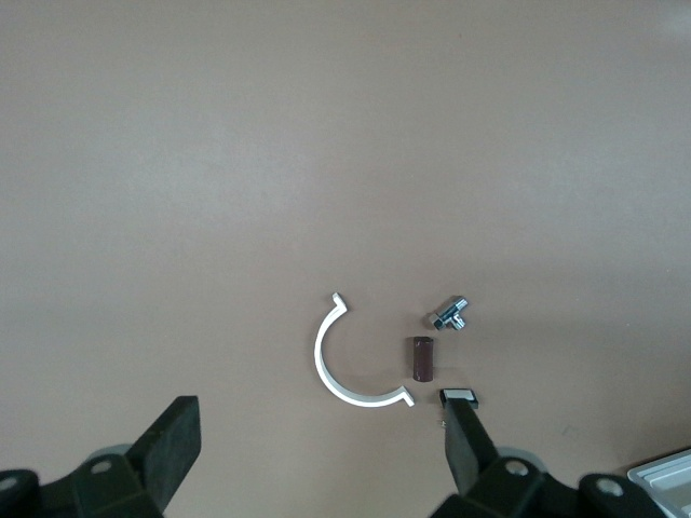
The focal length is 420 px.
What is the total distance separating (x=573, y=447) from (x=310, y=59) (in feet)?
2.291

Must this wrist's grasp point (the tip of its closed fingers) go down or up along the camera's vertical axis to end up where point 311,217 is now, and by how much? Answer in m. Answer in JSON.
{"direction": "up", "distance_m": 0.129}

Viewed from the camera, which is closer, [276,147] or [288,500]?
[276,147]

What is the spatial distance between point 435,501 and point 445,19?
71.6 cm

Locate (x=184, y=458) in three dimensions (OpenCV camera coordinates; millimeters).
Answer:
(-56, 66, 140)

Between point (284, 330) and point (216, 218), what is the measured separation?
0.635 feet

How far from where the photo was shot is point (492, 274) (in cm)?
61.2

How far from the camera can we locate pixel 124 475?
103 millimetres

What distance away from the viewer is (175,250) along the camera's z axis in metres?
0.618

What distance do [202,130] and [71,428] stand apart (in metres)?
0.507

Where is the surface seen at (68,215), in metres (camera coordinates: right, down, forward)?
(-0.415, -0.072, 0.615)

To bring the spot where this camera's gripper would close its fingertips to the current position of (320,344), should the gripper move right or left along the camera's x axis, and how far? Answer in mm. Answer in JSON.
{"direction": "left", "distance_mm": 33}

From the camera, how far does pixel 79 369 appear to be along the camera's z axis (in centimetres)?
64.0

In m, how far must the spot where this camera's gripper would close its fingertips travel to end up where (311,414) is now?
0.508

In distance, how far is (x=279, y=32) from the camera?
0.582 meters

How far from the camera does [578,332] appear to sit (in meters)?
0.619

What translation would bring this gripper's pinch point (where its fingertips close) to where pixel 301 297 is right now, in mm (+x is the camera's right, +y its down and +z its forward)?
(-59, -12, 457)

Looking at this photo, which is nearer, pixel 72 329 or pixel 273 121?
pixel 273 121

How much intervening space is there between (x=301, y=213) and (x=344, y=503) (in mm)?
458

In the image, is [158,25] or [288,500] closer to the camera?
[158,25]

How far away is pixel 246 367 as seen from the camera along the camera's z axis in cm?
63.5

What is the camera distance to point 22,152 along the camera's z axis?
0.606 metres

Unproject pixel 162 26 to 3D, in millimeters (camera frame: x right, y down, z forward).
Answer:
(-262, -334, 584)

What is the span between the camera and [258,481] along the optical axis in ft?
2.145

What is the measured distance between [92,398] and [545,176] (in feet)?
2.494
